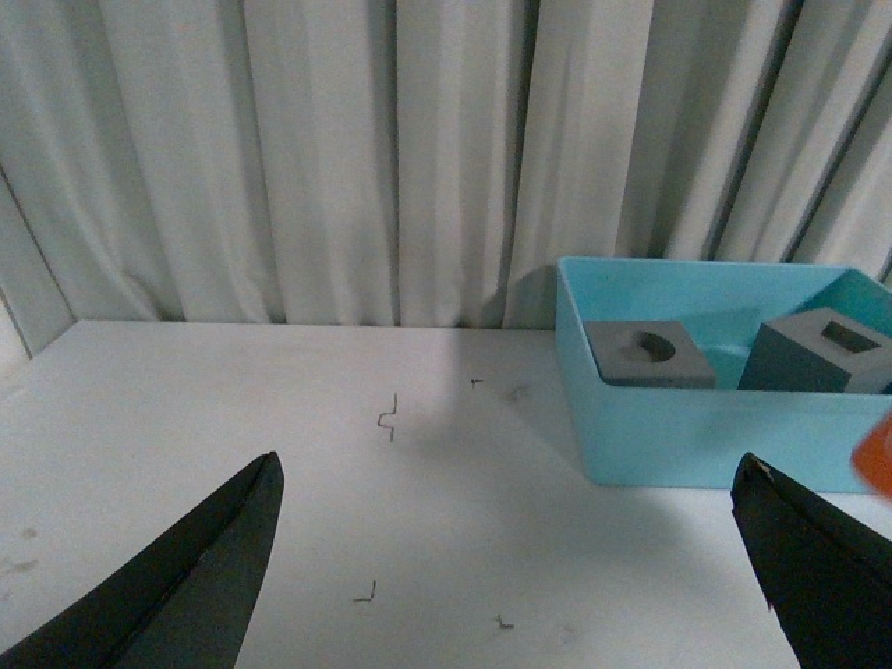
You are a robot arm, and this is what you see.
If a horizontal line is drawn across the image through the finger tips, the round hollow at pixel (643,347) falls above it.
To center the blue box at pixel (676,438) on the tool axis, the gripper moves 0.16m to the right and 0.20m down.
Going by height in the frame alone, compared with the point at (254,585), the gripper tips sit higher.
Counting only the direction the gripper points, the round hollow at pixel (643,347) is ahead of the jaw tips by 0.35m.
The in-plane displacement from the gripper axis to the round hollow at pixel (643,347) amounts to 0.17m to the right and 0.18m down.
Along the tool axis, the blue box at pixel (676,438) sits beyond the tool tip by 0.24m.
